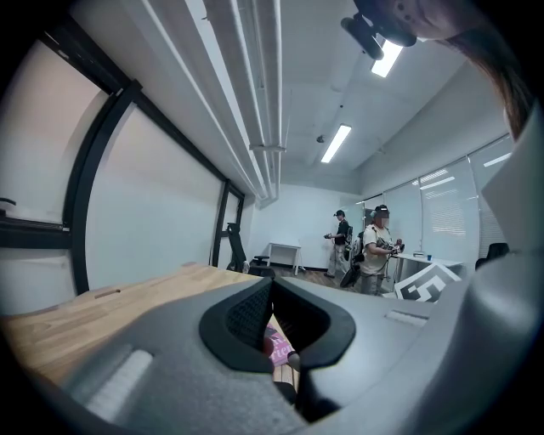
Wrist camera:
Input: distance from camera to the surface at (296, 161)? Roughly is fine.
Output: The surface at (296, 161) has a depth from the camera of 400 centimeters.
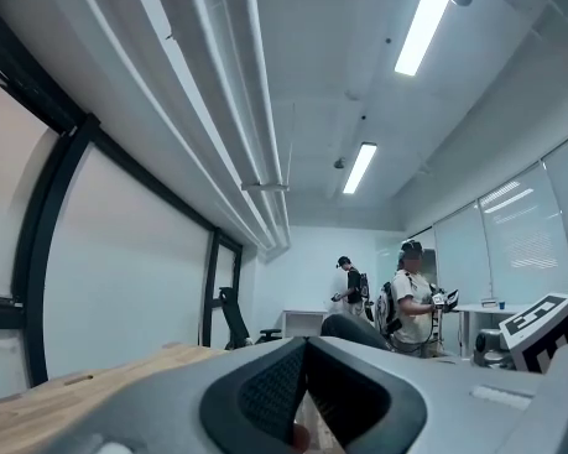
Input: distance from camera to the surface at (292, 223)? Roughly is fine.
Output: The surface at (292, 223) has a depth from the camera of 432 centimeters.
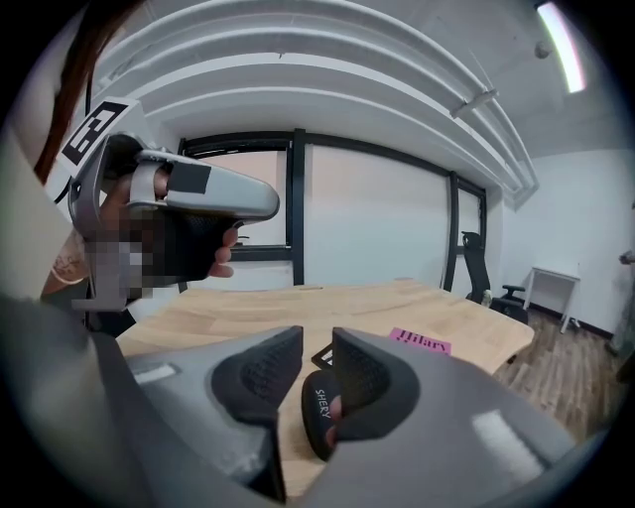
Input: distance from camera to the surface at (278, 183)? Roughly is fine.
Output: The surface at (278, 183) has a depth from the camera of 101 centimeters.
